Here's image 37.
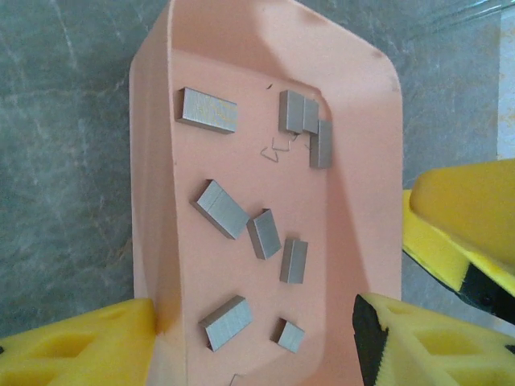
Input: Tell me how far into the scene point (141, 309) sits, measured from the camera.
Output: About 8.1cm
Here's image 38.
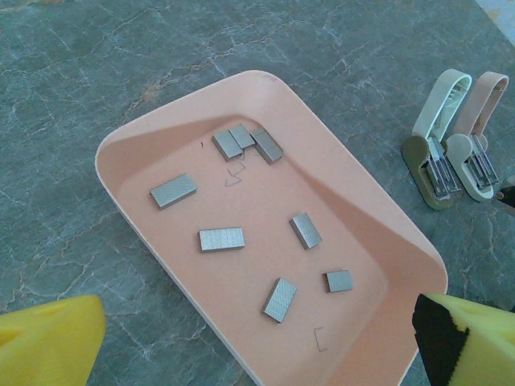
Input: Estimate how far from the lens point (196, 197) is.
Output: About 19.9cm
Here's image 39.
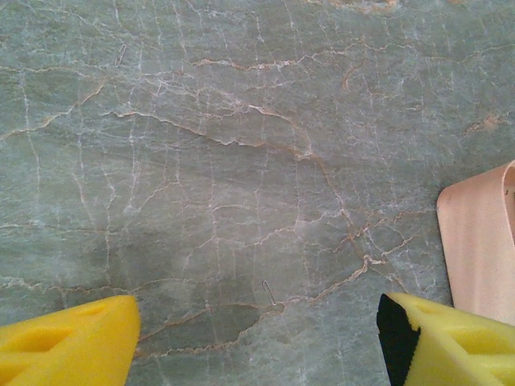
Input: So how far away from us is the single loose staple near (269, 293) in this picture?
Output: About 15.0cm
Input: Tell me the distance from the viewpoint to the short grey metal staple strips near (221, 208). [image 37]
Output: About 13.3cm
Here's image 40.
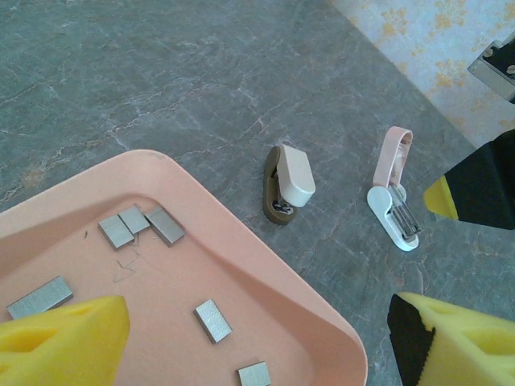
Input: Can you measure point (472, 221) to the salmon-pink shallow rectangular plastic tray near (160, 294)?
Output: About 21.6cm
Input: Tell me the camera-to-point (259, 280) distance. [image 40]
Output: About 19.6cm
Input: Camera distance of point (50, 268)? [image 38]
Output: About 15.9cm
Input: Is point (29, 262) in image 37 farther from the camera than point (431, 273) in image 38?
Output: Nope
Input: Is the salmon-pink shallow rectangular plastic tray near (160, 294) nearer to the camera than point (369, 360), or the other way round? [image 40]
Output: The salmon-pink shallow rectangular plastic tray near (160, 294)
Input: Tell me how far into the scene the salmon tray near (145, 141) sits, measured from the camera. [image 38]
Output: About 17.4cm
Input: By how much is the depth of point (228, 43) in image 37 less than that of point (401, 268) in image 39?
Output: 5.6cm
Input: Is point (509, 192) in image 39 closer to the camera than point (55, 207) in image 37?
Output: Nope
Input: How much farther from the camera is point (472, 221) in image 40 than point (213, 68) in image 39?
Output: 6.0cm
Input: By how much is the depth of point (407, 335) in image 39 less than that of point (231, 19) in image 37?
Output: 3.3cm
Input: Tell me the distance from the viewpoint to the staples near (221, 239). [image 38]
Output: About 18.8cm
